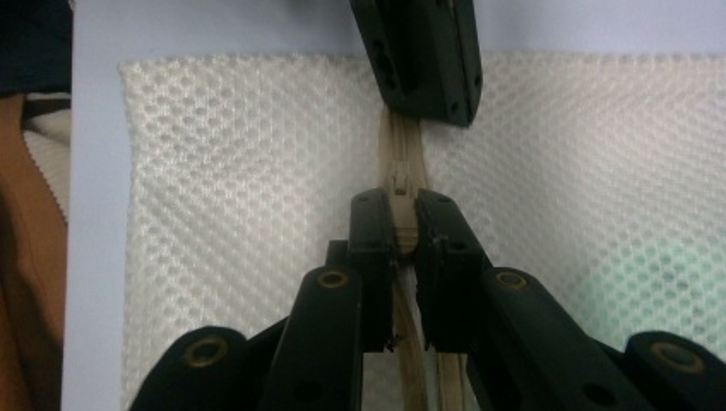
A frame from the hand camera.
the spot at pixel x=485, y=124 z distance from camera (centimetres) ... 12.1
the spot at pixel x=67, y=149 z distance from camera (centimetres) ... 16.2
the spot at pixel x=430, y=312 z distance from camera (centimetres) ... 7.7
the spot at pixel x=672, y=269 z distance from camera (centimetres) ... 11.5
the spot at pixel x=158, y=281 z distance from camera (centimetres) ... 10.6
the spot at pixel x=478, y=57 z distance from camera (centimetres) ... 9.5
